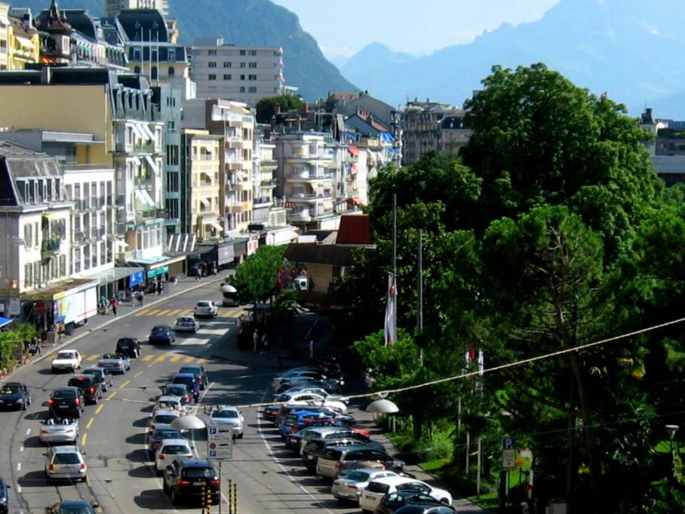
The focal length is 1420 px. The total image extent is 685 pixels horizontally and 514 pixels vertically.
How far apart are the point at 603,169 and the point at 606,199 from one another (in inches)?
105

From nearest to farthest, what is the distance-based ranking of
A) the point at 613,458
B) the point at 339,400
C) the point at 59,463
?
the point at 613,458, the point at 59,463, the point at 339,400

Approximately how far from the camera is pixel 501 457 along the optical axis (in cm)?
4644

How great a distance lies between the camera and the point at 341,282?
69499mm

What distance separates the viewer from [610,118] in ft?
217

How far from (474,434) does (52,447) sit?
15.5 metres

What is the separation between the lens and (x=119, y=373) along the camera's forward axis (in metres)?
69.3

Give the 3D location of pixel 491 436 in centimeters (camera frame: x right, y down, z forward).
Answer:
(446, 537, 4256)

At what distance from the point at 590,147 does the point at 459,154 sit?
24.2 ft

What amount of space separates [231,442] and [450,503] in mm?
7147

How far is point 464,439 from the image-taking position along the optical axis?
4677 cm

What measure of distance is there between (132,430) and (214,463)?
8.82 metres

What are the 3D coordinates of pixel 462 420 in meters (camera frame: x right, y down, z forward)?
(3.37, 4.59, 40.11)

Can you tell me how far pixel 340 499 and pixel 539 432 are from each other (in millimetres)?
7857

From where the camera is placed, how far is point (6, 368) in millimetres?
67271

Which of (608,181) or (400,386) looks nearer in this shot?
(400,386)

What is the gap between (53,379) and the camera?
66.1 meters

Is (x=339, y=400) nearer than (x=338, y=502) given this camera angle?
No

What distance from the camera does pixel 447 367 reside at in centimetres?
4184

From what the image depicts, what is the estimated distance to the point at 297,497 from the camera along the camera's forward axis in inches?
1774

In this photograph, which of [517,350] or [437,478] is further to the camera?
[437,478]

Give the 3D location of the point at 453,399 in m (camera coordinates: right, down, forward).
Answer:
(3.18, 4.11, 40.99)

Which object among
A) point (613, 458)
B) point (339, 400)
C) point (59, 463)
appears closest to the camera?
point (613, 458)
